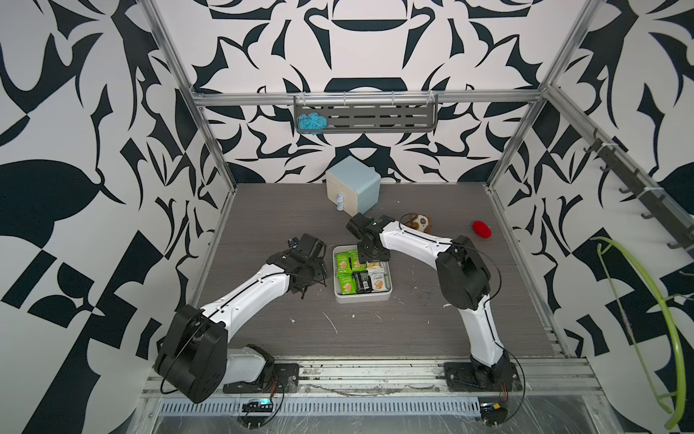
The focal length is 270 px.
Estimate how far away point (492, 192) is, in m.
1.262
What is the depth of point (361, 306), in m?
0.882
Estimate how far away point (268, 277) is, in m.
0.554
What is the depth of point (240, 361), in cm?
55.0
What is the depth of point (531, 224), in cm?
100.9
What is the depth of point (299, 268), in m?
0.609
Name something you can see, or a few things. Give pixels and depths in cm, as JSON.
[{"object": "white storage box", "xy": [340, 297], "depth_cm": 85.7}, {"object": "white cookie packet", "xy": [376, 276], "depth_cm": 91.5}, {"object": "small white bottle", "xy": [340, 198], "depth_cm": 106.2}, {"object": "red oval object", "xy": [483, 229], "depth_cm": 107.2}, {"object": "black cookie packet", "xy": [362, 280], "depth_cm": 90.4}, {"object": "brown white plush toy", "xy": [421, 222], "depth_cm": 105.0}]
